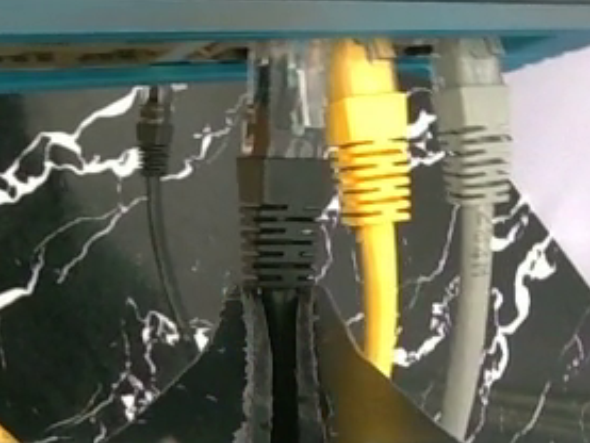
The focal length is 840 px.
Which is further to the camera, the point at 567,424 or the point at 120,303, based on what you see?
the point at 567,424

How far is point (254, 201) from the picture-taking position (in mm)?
130

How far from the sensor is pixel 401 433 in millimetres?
83

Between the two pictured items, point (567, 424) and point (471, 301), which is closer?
point (471, 301)

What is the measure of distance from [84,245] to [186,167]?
0.068 m

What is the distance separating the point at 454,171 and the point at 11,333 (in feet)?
0.957

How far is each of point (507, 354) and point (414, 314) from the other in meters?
0.079

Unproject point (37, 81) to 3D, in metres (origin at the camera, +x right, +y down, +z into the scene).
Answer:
(-0.042, -0.023, 0.135)

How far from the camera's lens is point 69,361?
1.316ft

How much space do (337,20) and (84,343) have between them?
0.316 meters

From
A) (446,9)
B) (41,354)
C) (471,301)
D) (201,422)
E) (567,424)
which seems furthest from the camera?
(567,424)

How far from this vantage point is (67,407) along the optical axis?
15.73 inches

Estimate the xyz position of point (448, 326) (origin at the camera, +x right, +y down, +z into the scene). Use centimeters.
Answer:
(9.4, 6.4, 51.4)

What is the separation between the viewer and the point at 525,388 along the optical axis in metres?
0.542

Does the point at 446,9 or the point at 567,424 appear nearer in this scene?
the point at 446,9

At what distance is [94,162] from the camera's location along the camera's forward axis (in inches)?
16.30

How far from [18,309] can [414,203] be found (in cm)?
24.0

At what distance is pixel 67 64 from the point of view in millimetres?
130

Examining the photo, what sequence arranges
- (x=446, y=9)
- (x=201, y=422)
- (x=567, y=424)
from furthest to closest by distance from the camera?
(x=567, y=424) → (x=446, y=9) → (x=201, y=422)

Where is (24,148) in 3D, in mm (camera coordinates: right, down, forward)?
(-129, -35, 398)

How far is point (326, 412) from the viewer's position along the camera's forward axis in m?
0.088

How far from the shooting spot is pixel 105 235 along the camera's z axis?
414 millimetres

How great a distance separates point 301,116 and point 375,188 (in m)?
0.020
